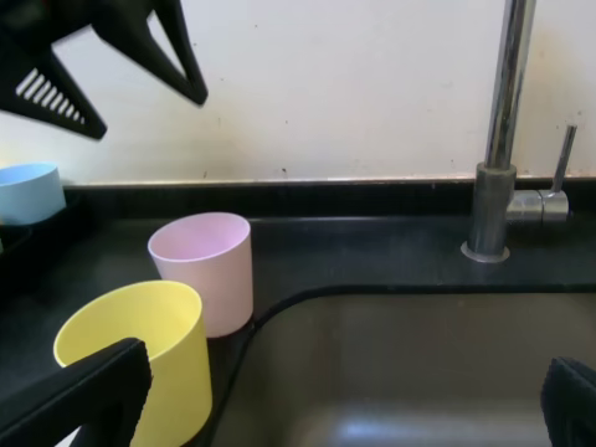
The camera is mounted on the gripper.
In this shot, the vertical image direction of the yellow cup at [150, 311] with respect to the faucet is down.
from the camera's view, the faucet is, relative to the pink cup at [186, 248], on the right.
Carrying the faucet to the yellow cup at [150, 311] means a horizontal move to the left in the frame.
